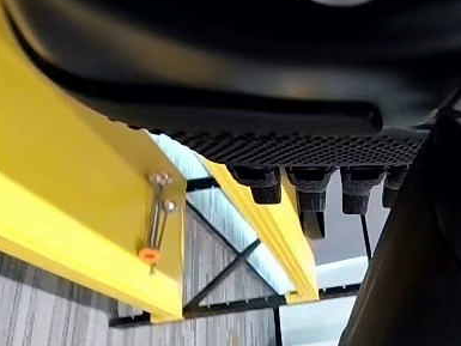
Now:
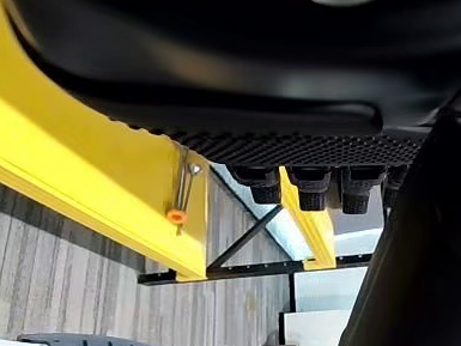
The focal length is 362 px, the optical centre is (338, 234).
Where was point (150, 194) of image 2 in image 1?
[120, 234]
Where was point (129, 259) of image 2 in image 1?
[100, 302]
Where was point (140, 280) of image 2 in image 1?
[112, 324]
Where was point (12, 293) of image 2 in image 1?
out of view
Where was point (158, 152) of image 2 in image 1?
[129, 190]
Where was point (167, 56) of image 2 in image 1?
on the gripper
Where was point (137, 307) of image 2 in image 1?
out of view
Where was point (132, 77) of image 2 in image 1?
on the gripper
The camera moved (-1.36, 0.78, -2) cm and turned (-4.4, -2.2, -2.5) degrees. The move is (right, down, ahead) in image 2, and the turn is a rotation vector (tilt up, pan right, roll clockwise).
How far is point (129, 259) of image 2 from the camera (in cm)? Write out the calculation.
Match in image 1: (100, 302)
Lens distortion: small
Corrected for the turn = (100, 302) rotated by (4.4, 2.2, 2.5) degrees = (120, 263)
Parallax in x = 120 - 129 = -9 px, too small to triangulate
Depth ≈ 96.0 cm
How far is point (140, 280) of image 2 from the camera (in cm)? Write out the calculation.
Match in image 1: (112, 324)
Lens distortion: small
Corrected for the turn = (112, 324) rotated by (4.4, 2.2, 2.5) degrees = (131, 284)
Parallax in x = 131 - 140 = -9 px, too small to triangulate
Depth ≈ 98.9 cm
